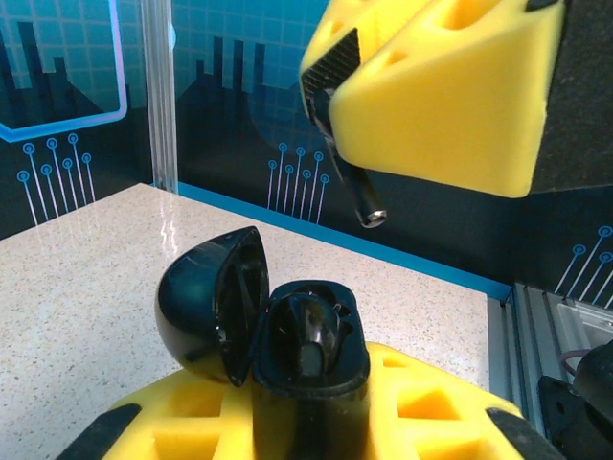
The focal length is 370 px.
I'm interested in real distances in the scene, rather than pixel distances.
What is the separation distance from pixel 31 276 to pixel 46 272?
0.02 m

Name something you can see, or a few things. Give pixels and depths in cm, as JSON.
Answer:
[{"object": "black charging case", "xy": [311, 335], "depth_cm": 5.7}]

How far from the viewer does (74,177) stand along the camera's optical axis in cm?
64.4

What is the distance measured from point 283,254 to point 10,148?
43.1 cm

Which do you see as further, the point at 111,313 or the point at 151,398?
the point at 111,313

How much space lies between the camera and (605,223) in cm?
54.1

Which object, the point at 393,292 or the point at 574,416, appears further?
the point at 393,292

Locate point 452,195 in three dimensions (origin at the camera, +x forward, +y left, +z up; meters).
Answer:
(0.614, -0.241, 0.055)

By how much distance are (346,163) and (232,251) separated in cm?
3.2

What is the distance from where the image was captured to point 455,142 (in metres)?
0.07

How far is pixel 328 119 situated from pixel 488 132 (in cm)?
3.2

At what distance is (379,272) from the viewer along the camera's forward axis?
0.61 m

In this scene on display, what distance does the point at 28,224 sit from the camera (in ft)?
1.94

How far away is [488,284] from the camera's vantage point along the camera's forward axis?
63.6 cm

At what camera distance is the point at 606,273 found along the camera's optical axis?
1.856 ft

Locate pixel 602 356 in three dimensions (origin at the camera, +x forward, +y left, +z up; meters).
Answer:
(0.306, -0.246, -0.105)

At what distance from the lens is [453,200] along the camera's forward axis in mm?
617

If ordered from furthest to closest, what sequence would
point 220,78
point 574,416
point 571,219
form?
1. point 220,78
2. point 571,219
3. point 574,416
